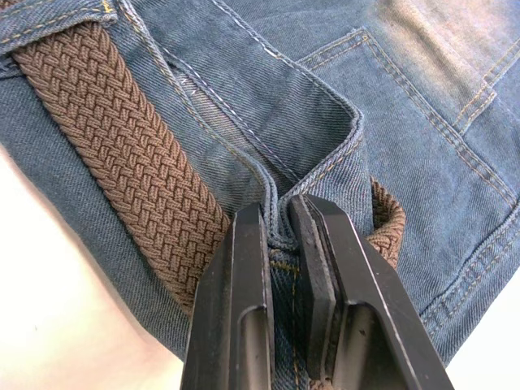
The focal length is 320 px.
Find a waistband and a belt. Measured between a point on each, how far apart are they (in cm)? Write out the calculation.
Waistband: pixel (325, 162), depth ≈ 10.0 cm
Belt: pixel (122, 154), depth ≈ 9.5 cm
Difference in the image plane ≈ 6.2 cm
Depth difference = 10.0 - 9.5 = 0.5 cm
Straight-line distance = sqrt(difference in the image plane^2 + depth difference^2) = sqrt(6.2^2 + 0.5^2) = 6.2 cm
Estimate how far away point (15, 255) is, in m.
0.104
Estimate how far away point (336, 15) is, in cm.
14.4
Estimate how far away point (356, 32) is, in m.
0.148
